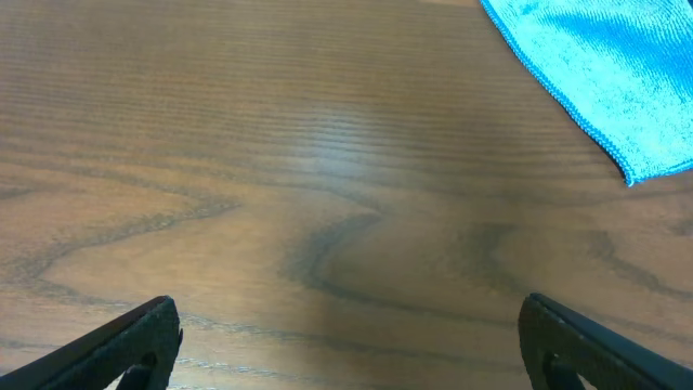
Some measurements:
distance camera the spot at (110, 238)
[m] roughly 0.186 metres
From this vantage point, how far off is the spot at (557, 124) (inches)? roughly 9.1 inches
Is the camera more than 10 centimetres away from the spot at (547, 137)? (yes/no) yes
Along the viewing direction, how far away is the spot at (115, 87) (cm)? roughly 22.4 centimetres
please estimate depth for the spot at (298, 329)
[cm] roughly 17.3 centimetres
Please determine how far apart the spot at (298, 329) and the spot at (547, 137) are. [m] roughly 0.194 metres
